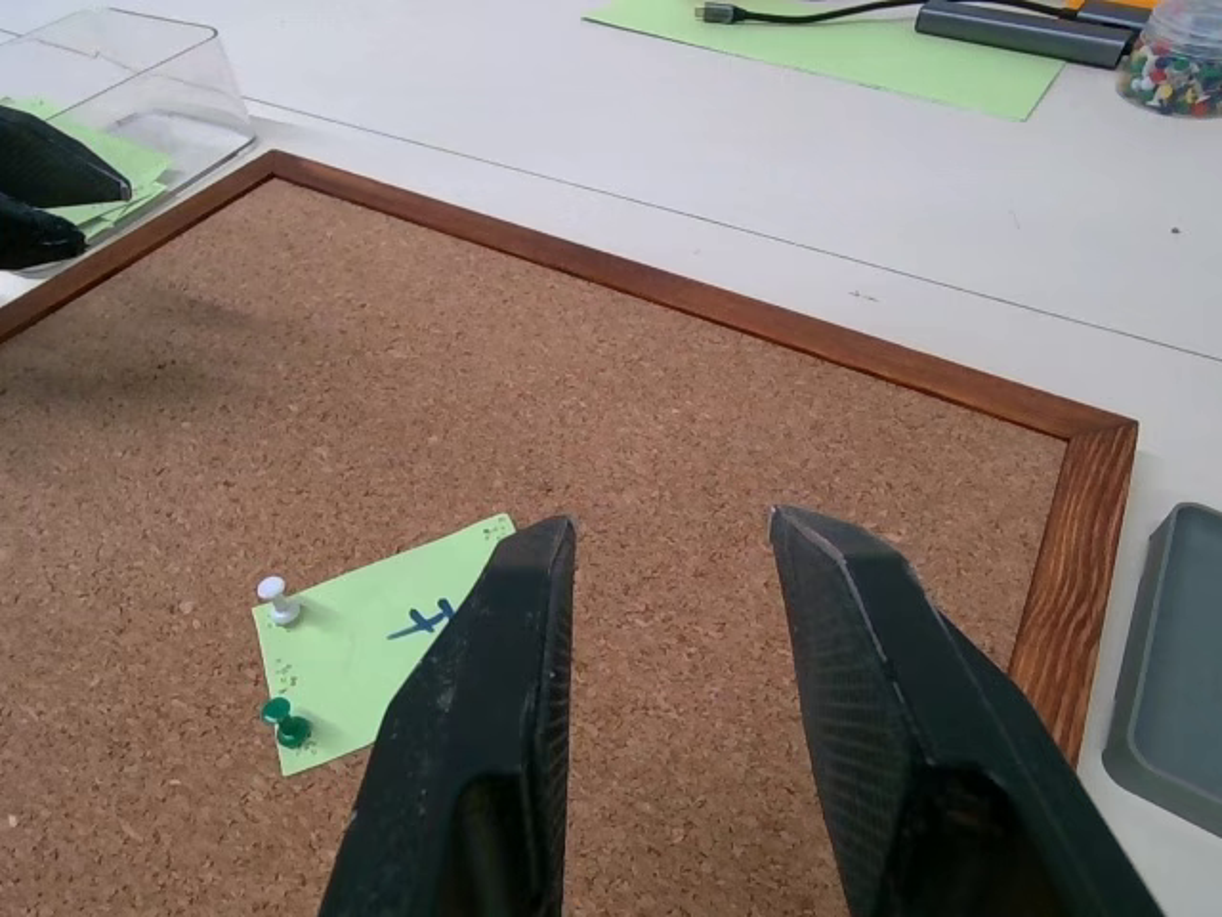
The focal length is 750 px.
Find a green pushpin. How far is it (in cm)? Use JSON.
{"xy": [291, 726], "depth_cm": 18.4}
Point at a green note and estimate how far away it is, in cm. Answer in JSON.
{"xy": [871, 52], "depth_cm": 45.1}
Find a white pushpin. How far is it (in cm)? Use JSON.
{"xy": [287, 610], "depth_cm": 20.2}
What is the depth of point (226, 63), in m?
0.37
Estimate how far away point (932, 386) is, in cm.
25.7
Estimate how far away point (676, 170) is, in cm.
35.8
